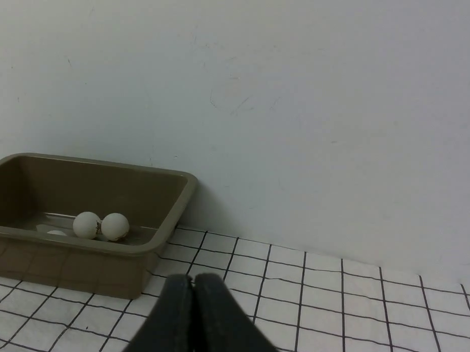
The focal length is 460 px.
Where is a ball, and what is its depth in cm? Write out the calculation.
Pixel: (115, 226)
Edges: (105, 236), (125, 216)
Size in pixels = sqrt((125 - 105)^2 + (236 - 216)^2) = 28 px
Physical size: about 3.9 cm
Depth = focal length * physical size / size in pixels = 460 * 3.9 / 28 = 64.1 cm
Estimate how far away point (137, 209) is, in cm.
69.6
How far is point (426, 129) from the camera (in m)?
0.53
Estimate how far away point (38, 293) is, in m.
0.56
